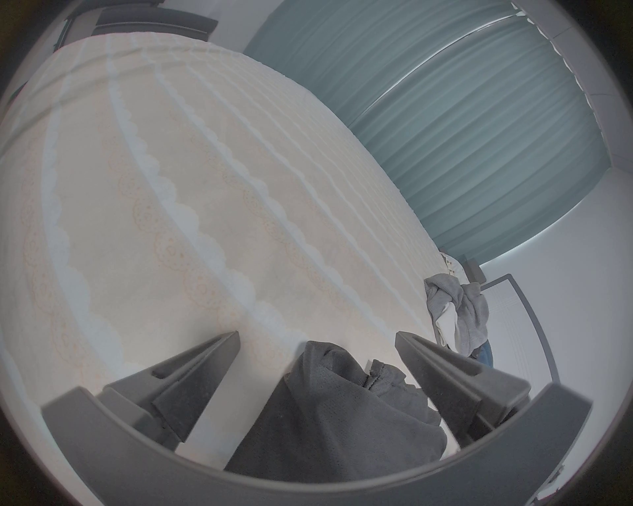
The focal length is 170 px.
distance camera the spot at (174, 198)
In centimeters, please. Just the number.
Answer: 9.4
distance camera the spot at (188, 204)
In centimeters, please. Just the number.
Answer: 10.0
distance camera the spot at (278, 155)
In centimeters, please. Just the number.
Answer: 20.4
